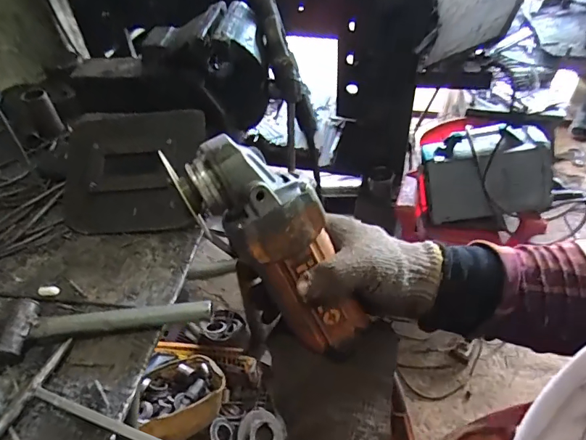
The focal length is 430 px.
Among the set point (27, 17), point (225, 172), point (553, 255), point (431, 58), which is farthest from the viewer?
point (27, 17)

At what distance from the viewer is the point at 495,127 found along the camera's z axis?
132.4 cm

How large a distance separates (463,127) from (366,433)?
1298mm

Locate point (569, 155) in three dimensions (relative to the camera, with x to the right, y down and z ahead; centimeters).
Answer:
(129.1, -30.3, 200.4)

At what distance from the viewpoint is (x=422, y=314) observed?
1.175 feet

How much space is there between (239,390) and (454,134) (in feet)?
3.418

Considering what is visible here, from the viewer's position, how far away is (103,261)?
1.955ft

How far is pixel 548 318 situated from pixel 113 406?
0.423 meters

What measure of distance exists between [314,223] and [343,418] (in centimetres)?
13.7

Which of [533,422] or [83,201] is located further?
[83,201]

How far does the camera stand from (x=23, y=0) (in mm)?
1335

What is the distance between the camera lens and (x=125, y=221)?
2.049ft

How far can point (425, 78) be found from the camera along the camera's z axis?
1161 mm

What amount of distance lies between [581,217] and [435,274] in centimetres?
173.3

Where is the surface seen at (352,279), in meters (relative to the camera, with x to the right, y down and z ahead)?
(0.043, 0.043, 0.308)

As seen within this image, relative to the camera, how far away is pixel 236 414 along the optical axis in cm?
125.9

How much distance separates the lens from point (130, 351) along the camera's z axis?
490mm

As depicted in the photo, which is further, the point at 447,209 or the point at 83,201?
the point at 447,209

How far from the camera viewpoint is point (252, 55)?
2.007 feet

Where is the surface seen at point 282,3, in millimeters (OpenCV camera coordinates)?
(-32, -649, 1287)

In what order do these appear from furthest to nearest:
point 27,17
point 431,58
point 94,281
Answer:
point 27,17 → point 431,58 → point 94,281

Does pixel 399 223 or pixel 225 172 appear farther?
pixel 399 223

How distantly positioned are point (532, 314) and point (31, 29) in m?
1.617
